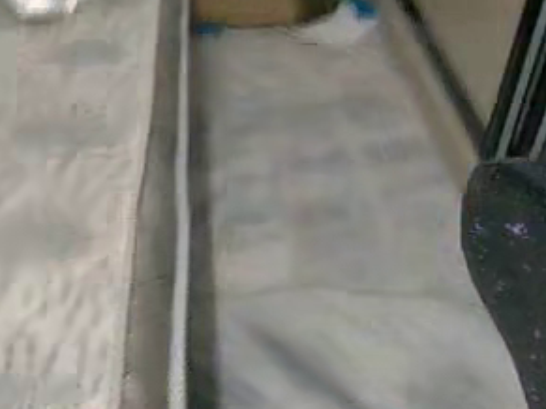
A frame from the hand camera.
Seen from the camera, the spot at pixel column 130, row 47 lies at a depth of 85.5 cm.
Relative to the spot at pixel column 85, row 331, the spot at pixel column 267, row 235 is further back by 70.2 cm.
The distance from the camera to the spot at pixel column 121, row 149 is 70.8 cm.
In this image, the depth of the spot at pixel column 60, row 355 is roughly 51.8 cm.
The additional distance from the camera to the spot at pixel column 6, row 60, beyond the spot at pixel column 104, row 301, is 25.0 cm.
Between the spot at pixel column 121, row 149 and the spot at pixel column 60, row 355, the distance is 24.5 cm.
